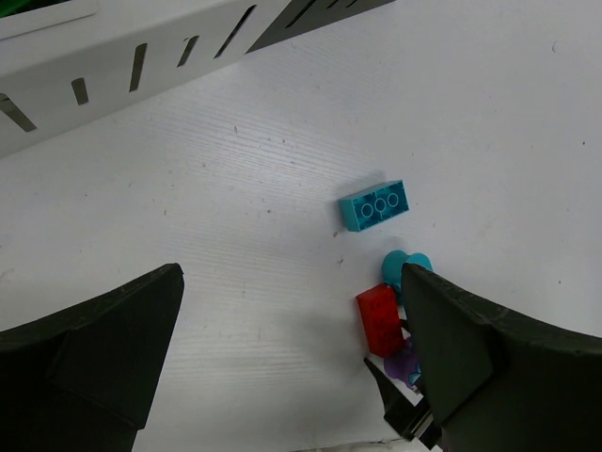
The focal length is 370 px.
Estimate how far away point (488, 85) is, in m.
0.44
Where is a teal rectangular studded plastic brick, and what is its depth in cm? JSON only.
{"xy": [383, 201], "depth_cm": 35.1}
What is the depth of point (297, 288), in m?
0.34
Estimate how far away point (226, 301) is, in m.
0.31
